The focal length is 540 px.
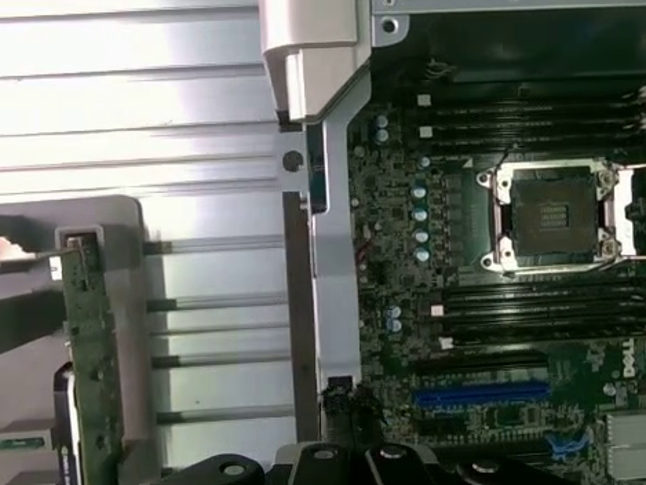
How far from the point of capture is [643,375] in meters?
0.37

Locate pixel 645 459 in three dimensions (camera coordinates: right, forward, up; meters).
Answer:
(0.220, 0.364, -0.148)

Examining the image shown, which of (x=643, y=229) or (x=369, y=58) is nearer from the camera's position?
(x=369, y=58)

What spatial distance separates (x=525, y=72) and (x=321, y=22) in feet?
0.62

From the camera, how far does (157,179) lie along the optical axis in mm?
376

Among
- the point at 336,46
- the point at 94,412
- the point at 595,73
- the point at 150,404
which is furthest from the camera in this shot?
the point at 150,404

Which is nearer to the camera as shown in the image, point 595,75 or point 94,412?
point 94,412

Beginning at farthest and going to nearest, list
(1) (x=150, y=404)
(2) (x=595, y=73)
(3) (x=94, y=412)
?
1. (1) (x=150, y=404)
2. (2) (x=595, y=73)
3. (3) (x=94, y=412)

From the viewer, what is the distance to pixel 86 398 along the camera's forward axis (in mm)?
303

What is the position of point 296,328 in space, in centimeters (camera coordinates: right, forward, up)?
(-1.8, 36.4, -5.8)

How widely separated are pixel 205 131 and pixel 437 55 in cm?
16.8

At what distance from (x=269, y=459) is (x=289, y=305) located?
11.5 cm

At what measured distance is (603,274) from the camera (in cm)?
36.3

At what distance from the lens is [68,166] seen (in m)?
0.38

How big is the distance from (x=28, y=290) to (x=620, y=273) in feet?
1.32

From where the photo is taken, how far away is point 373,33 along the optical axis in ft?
0.69

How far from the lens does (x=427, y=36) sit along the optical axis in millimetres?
239

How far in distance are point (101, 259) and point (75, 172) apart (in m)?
0.08

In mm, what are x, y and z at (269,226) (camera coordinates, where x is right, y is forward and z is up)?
(-37, 378, 11)

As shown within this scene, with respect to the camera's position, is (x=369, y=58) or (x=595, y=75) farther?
(x=595, y=75)

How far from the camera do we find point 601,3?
0.693ft

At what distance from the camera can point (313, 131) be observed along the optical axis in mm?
225

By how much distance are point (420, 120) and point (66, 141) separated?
241 millimetres
